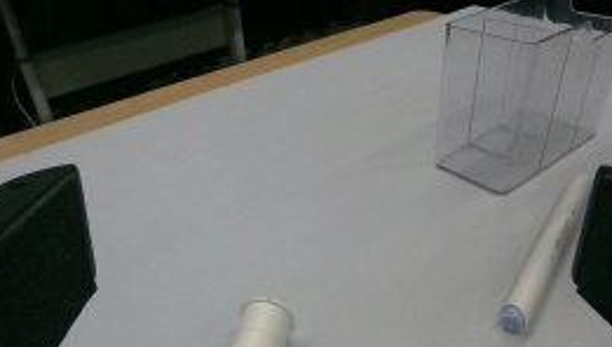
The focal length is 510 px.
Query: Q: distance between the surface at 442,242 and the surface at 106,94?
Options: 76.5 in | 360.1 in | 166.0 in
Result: 76.5 in
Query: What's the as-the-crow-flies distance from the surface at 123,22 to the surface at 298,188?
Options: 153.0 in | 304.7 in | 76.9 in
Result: 76.9 in
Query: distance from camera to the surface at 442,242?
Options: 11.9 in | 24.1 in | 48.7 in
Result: 11.9 in
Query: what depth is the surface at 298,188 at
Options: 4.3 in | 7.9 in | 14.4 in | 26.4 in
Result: 14.4 in
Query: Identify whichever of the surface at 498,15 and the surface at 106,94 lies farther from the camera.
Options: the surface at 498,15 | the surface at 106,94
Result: the surface at 106,94
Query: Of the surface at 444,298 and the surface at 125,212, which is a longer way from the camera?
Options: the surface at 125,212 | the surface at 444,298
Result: the surface at 125,212
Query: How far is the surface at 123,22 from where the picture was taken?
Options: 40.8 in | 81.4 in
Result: 81.4 in
